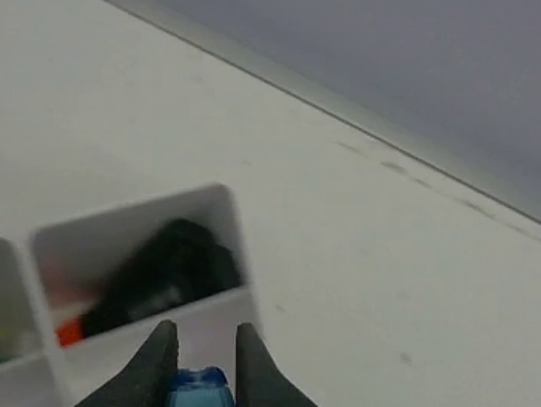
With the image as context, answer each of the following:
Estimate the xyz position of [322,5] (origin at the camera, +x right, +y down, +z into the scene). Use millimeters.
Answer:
(37, -143, 457)

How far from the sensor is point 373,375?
0.408 m

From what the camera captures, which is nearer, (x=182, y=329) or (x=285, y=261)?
(x=182, y=329)

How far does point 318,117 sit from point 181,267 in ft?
0.743

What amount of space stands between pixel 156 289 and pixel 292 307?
13.7 centimetres

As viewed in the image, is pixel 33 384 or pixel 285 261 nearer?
pixel 33 384

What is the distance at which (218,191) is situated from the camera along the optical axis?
0.280 meters

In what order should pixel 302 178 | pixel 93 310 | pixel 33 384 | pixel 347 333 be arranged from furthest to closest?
pixel 302 178
pixel 347 333
pixel 93 310
pixel 33 384

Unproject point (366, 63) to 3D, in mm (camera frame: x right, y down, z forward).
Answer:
(74, -108, 489)

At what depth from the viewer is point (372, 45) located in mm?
471

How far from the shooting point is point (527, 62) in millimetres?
441

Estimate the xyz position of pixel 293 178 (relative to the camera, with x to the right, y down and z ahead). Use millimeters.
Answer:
(16, -18, 453)

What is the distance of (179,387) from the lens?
10.4cm

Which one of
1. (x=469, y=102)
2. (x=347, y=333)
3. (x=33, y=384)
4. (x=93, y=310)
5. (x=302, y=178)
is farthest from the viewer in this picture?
(x=469, y=102)

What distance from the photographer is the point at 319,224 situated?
44.4 centimetres

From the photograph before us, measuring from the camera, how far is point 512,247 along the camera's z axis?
1.630 feet

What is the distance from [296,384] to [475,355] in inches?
5.71

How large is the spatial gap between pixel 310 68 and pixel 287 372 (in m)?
0.251

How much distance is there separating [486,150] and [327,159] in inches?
5.78

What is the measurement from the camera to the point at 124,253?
1.008ft

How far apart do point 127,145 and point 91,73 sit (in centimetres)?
6.2

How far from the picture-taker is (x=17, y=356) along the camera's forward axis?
30.4 centimetres

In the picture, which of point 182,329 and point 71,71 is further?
point 71,71
